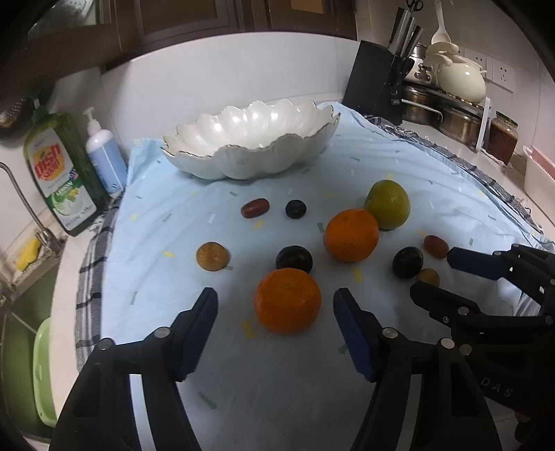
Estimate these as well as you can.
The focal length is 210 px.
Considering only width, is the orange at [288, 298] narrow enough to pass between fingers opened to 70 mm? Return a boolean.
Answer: true
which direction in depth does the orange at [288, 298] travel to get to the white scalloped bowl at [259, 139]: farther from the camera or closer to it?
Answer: farther
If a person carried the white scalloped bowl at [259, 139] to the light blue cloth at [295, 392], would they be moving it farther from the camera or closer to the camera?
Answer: closer
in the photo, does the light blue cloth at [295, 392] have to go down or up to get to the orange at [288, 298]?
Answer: up
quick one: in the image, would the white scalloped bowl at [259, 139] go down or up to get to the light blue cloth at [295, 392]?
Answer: down
